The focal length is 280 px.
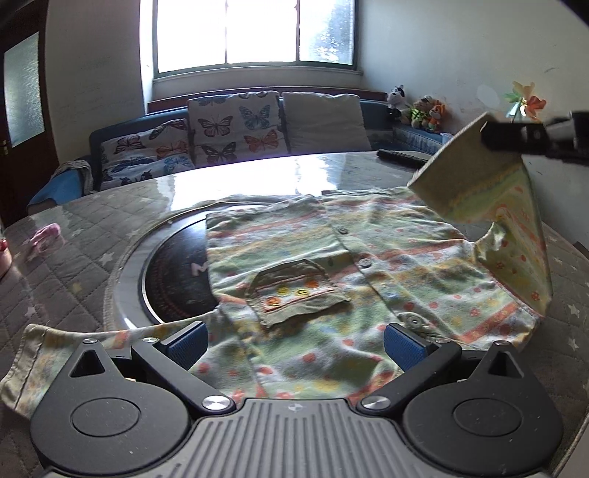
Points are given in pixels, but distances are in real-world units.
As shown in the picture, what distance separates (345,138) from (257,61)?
1.342 meters

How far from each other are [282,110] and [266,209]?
161.5cm

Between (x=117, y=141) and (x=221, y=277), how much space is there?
1.718 meters

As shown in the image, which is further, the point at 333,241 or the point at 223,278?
the point at 333,241

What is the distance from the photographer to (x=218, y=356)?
199 mm

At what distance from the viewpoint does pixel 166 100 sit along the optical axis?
1664 millimetres

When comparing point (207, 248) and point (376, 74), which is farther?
point (376, 74)

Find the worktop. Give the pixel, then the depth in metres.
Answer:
(92, 235), 0.339 metres

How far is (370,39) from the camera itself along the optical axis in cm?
207.6

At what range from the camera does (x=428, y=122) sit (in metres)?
1.733

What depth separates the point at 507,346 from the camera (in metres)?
0.077

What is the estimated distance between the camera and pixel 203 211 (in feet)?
1.294

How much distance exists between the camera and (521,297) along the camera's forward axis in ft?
0.756

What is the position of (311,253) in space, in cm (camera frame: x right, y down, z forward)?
(1.6, -0.6, 29.7)

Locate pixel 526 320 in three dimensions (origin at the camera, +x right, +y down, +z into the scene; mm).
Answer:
(234, 63, 200)

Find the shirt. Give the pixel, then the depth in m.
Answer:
(331, 265), 0.286 m

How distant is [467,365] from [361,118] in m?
2.095

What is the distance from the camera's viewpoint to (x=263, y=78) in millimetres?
2154

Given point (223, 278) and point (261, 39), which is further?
point (261, 39)
